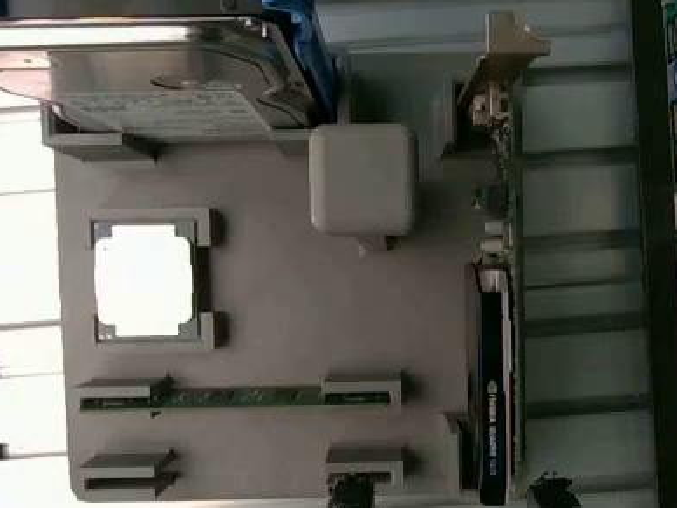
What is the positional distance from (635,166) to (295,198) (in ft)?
0.523

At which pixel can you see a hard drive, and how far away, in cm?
[117, 51], 19.2 cm

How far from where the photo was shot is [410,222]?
186 millimetres

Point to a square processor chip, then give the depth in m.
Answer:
(147, 280), 0.317 m

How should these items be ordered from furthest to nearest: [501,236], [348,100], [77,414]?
[77,414] → [348,100] → [501,236]

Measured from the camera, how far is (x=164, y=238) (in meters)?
0.318

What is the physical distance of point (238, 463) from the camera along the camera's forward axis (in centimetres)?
32.7

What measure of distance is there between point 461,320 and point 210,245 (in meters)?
0.120

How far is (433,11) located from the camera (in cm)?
32.9

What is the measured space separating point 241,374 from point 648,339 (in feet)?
0.628

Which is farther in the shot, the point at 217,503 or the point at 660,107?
the point at 217,503

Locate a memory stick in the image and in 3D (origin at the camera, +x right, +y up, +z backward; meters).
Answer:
(241, 393), at (-0.044, -0.064, -0.316)

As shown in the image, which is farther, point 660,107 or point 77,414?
point 77,414

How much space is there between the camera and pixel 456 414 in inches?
12.49

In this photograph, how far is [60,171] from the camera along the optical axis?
1.105ft

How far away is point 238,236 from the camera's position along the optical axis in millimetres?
330

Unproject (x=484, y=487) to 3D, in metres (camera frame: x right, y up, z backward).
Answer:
(0.055, -0.088, -0.249)

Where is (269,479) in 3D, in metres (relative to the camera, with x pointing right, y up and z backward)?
(-0.033, -0.107, -0.325)

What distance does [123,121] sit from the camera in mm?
279

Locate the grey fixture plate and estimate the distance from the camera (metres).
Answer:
[278, 327], 0.327 metres

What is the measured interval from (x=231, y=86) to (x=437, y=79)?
128 mm

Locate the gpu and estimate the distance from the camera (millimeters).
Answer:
[496,383], 244 millimeters
